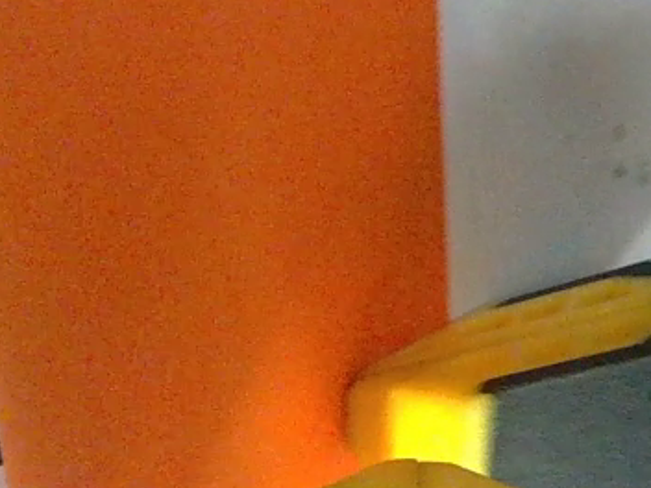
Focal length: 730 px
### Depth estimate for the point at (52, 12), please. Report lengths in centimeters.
10.8 centimeters, roughly.

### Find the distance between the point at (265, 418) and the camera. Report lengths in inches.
Maybe 5.4 inches.

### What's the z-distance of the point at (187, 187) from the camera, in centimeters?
Looks like 12.2 centimeters.

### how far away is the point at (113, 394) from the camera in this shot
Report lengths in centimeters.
I'd estimate 12.2 centimeters.

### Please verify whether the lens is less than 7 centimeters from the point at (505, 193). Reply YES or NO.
NO

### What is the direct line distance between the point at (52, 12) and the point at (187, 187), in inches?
Close to 1.3 inches.

